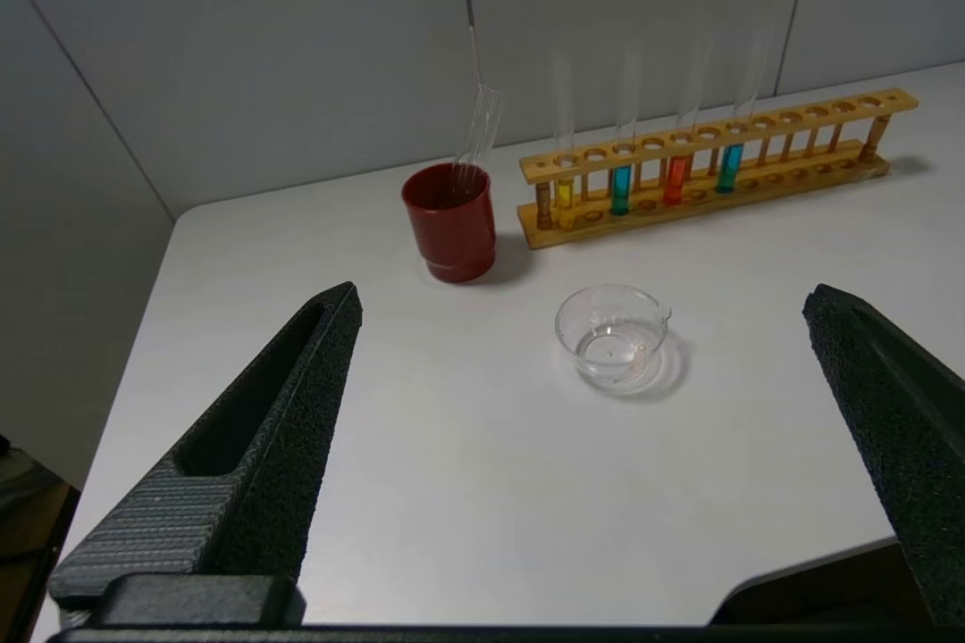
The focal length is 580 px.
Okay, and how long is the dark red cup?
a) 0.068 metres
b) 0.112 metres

b

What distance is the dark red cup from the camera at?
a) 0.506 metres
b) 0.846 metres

a

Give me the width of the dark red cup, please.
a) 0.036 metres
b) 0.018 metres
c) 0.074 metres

c

